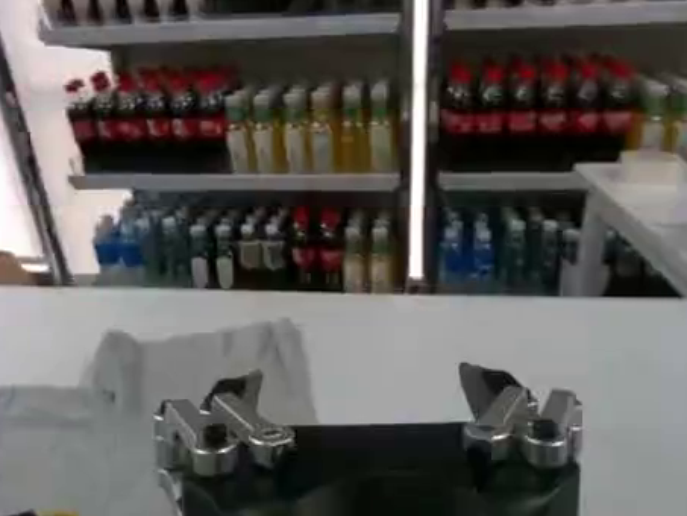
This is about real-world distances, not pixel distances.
Measured point to point, the spot at column 29, row 299 and the spot at column 261, row 336 are 29.1 centimetres apart.
Measured point to point, the spot at column 316, row 369 and the spot at column 175, row 96 are 106.9 centimetres apart.
Measured point to point, the spot at column 257, row 135 and the spot at column 270, row 371 are 93.9 centimetres apart.
For the spot at column 29, row 96 versus the spot at column 175, row 96, closer to the camera is the spot at column 175, row 96.
The spot at column 261, row 336 lies at roughly 47.2 centimetres from the camera.
